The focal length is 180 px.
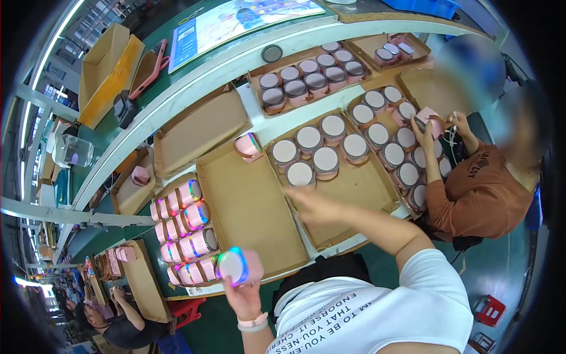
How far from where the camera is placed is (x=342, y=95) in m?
0.670

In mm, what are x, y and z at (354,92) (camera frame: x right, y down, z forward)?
(334, -391, 665)

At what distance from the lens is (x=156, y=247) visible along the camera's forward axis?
0.772 m

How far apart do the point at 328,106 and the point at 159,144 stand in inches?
34.38

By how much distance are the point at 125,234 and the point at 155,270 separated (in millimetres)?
336

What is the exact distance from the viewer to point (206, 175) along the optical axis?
0.731 metres

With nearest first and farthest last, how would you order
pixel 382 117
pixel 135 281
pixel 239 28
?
pixel 239 28
pixel 382 117
pixel 135 281

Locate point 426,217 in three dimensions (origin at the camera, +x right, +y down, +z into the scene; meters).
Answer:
(0.617, 0.140, 0.553)

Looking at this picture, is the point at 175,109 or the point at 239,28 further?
the point at 175,109

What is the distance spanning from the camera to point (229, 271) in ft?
1.253

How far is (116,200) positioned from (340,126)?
1.371 metres

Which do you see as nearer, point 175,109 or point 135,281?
point 175,109

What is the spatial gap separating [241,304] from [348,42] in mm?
1104

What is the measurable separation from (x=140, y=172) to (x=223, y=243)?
0.590 m

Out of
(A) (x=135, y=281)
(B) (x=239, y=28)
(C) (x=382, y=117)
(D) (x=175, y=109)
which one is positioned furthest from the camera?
(A) (x=135, y=281)

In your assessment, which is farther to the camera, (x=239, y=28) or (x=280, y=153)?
(x=280, y=153)

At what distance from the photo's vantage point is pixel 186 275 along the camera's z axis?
0.581 m

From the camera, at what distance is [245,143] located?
2.072 ft

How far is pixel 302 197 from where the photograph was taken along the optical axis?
1.357ft

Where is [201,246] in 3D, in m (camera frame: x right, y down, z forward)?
(-0.276, 0.231, 0.593)

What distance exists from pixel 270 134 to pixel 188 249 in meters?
0.549

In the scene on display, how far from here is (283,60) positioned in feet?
2.310

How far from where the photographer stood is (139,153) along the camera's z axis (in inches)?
31.65
